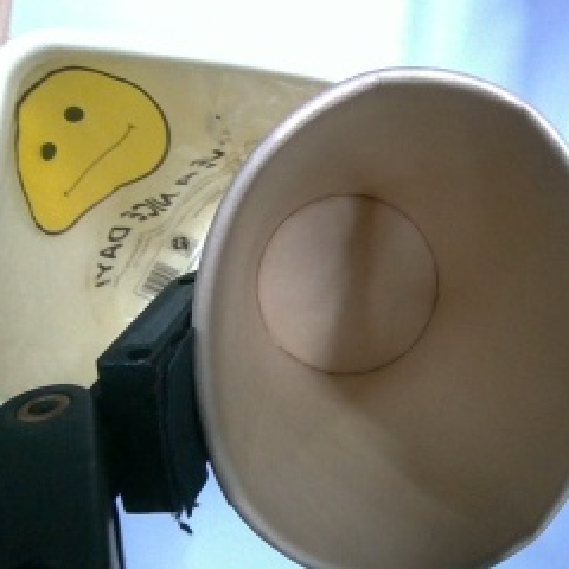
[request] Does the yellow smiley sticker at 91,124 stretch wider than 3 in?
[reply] No.
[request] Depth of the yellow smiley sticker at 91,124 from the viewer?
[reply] Somewhere near 23.5 cm.
